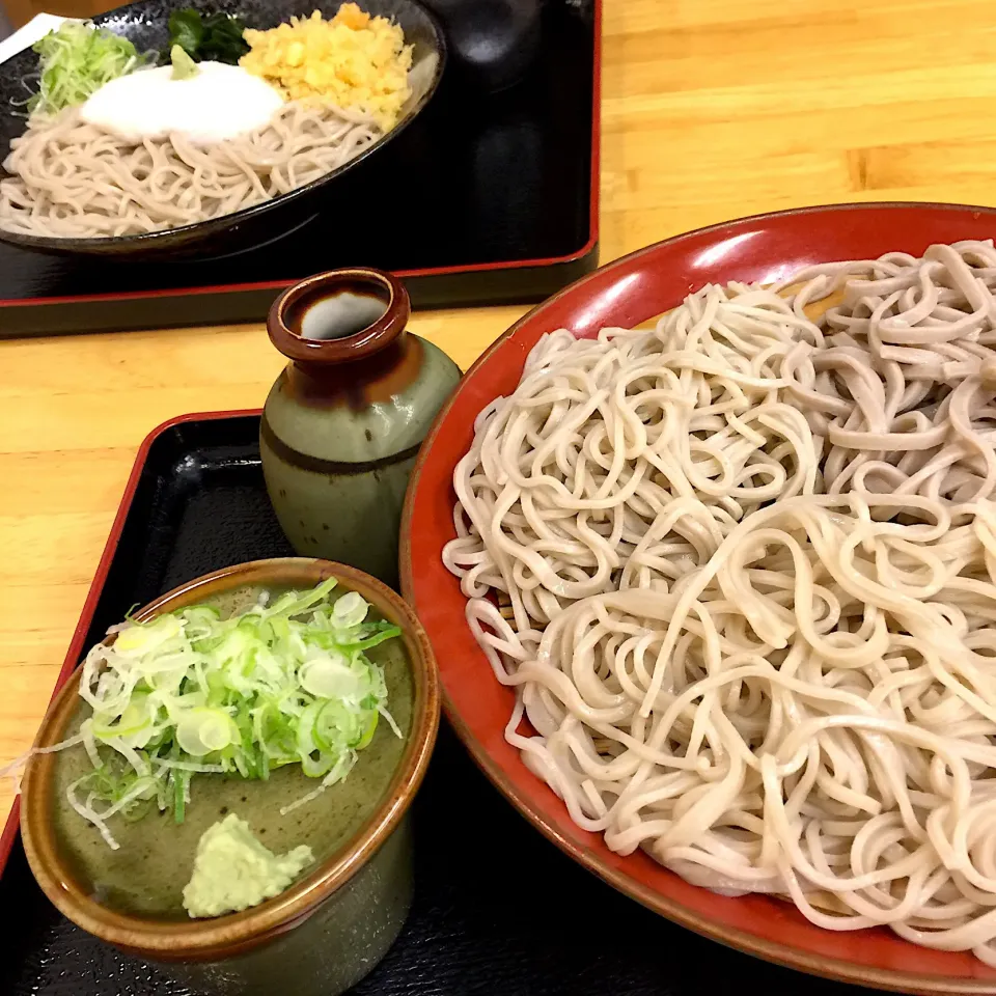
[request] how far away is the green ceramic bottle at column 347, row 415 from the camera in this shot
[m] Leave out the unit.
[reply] 0.339
